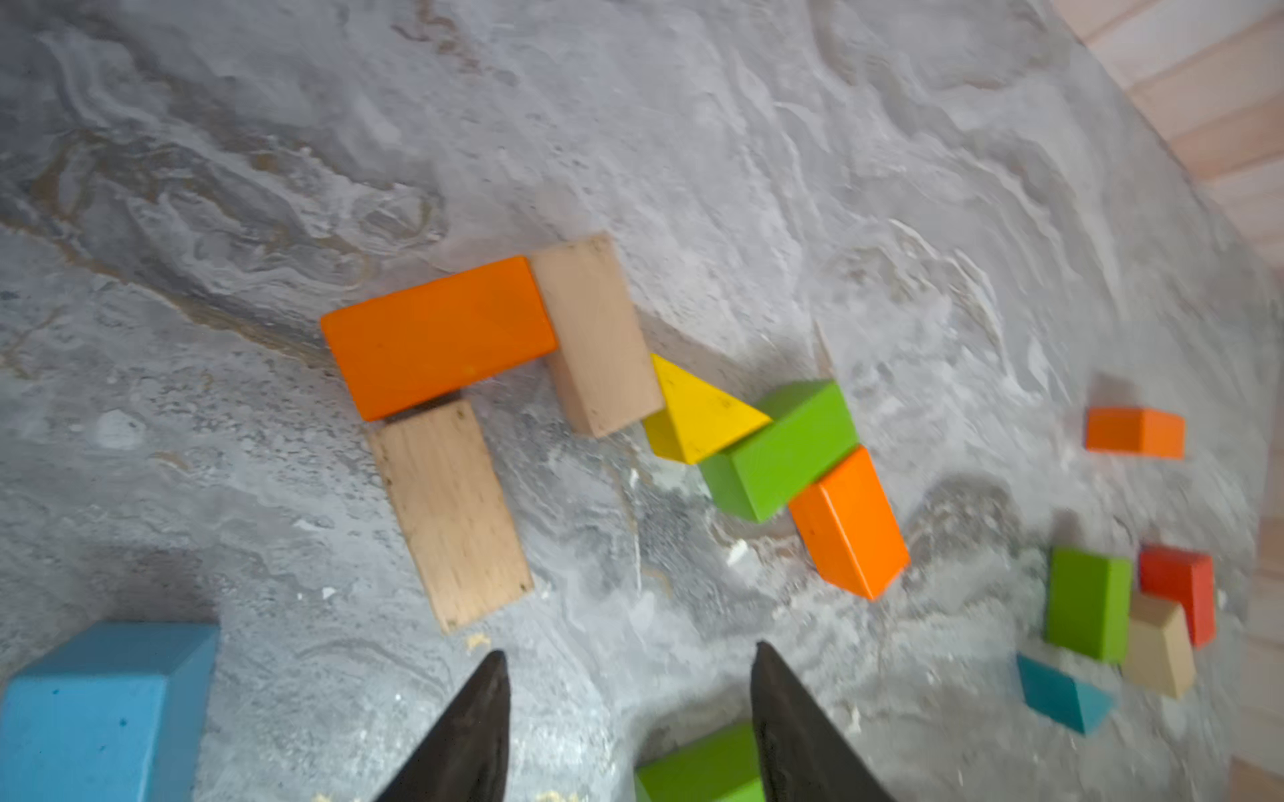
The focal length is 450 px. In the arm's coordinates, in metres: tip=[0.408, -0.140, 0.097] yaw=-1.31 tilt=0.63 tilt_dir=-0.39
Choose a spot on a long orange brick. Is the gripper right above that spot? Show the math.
Long orange brick: pixel (439, 334)
Going straight down, the gripper lands at: (544, 557)
Error right in the picture ≈ -0.038 m
Error up in the picture ≈ 0.071 m
Picture right, in the arm's axes = (cos(yaw), sin(yaw)) = (cos(-1.31), sin(-1.31)) = (0.258, -0.966)
Picture up, in the arm's axes = (-sin(yaw), cos(yaw)) = (0.966, 0.258)
Move = error right × picture right + error up × picture up = -0.038 × (0.258, -0.966) + 0.071 × (0.966, 0.258) = (0.059, 0.055) m
New position = tip + move = (0.408, -0.140) + (0.059, 0.055) = (0.467, -0.085) m
Distance to move = √(0.059² + 0.055²) = 0.081 m
Lined up (within 0.02 m)? 0.081 ≥ 0.02, so no
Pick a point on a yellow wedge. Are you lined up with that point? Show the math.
Yellow wedge: pixel (695, 410)
Going straight down, the gripper lands at: (544, 557)
Error right in the picture ≈ 0.047 m
Error up in the picture ≈ 0.052 m
Picture right, in the arm's axes = (cos(yaw), sin(yaw)) = (cos(-1.31), sin(-1.31)) = (0.258, -0.966)
Picture up, in the arm's axes = (-sin(yaw), cos(yaw)) = (0.966, 0.258)
Move = error right × picture right + error up × picture up = 0.047 × (0.258, -0.966) + 0.052 × (0.966, 0.258) = (0.062, -0.032) m
New position = tip + move = (0.408, -0.140) + (0.062, -0.032) = (0.470, -0.172) m
Distance to move = √(0.062² + (-0.032)²) = 0.070 m
Lined up (within 0.02 m)? 0.070 ≥ 0.02, so no
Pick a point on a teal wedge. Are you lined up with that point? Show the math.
Teal wedge: pixel (1064, 694)
Going straight down, the gripper lands at: (544, 557)
Error right in the picture ≈ 0.302 m
Error up in the picture ≈ -0.103 m
Picture right, in the arm's axes = (cos(yaw), sin(yaw)) = (cos(-1.31), sin(-1.31)) = (0.258, -0.966)
Picture up, in the arm's axes = (-sin(yaw), cos(yaw)) = (0.966, 0.258)
Move = error right × picture right + error up × picture up = 0.302 × (0.258, -0.966) + (-0.103) × (0.966, 0.258) = (-0.022, -0.318) m
New position = tip + move = (0.408, -0.140) + (-0.022, -0.318) = (0.386, -0.458) m
Distance to move = √((-0.022)² + (-0.318)²) = 0.319 m
Lined up (within 0.02 m)? 0.319 ≥ 0.02, so no
